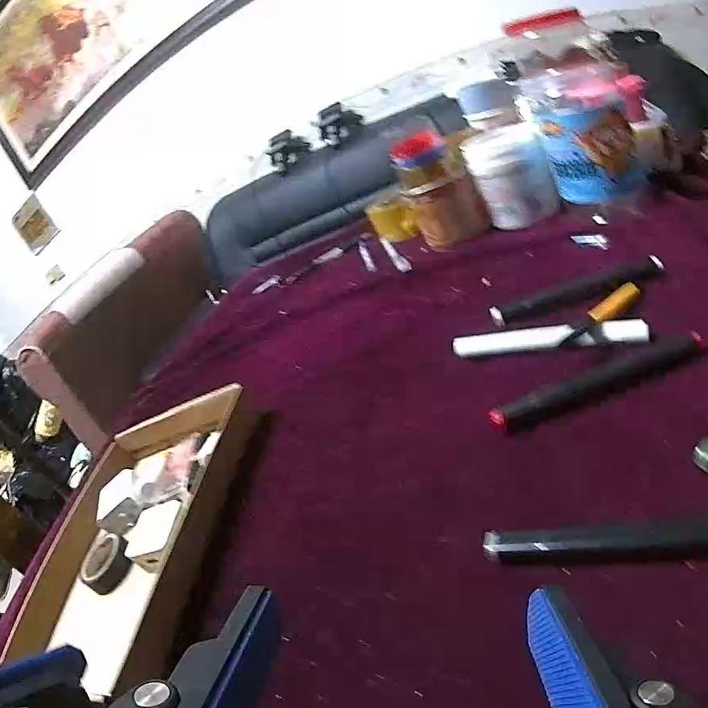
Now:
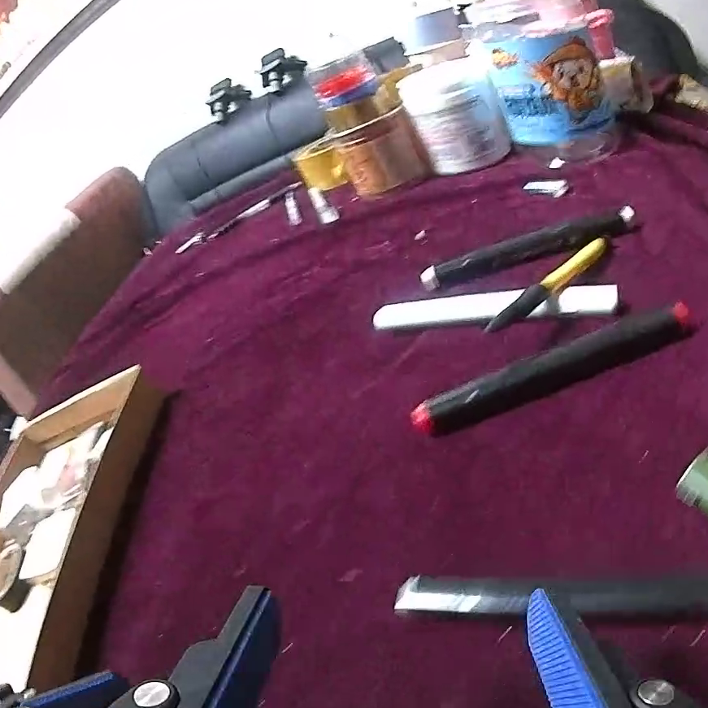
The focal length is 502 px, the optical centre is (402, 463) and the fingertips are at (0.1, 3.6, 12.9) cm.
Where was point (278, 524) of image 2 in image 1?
[375, 510]
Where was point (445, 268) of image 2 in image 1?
[510, 308]
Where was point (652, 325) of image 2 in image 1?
[676, 348]
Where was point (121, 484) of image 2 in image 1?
[221, 488]
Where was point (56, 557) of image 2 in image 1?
[163, 539]
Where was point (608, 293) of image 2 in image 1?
[641, 326]
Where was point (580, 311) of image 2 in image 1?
[620, 339]
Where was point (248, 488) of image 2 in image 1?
[346, 484]
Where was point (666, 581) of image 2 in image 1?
[682, 525]
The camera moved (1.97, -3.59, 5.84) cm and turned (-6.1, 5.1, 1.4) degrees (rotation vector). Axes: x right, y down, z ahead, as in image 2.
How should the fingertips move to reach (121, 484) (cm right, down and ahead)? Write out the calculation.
In image 1: (221, 488)
Lens distortion: too large to triangulate
Estimated depth ≈ 30.7 cm
Right of the camera ≈ -19.4 cm
Down from the camera ≈ 1.4 cm
Offset = (right, down, depth) − fingertips = (-19.4, 1.4, 30.7) − (0.1, 3.6, 12.9) = (-19.5, -2.2, 17.8) cm
If I closed now, would that point be between the fingertips? no
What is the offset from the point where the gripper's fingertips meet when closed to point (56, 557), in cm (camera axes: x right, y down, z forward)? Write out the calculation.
In image 1: (163, 539)
Lens distortion: too large to triangulate
Estimated depth ≈ 26.8 cm
Right of the camera ≈ -22.7 cm
Down from the camera ≈ 6.1 cm
Offset = (right, down, depth) − fingertips = (-22.7, 6.1, 26.8) − (0.1, 3.6, 12.9) = (-22.8, 2.5, 13.9) cm
If I closed now, would that point be between the fingertips? no
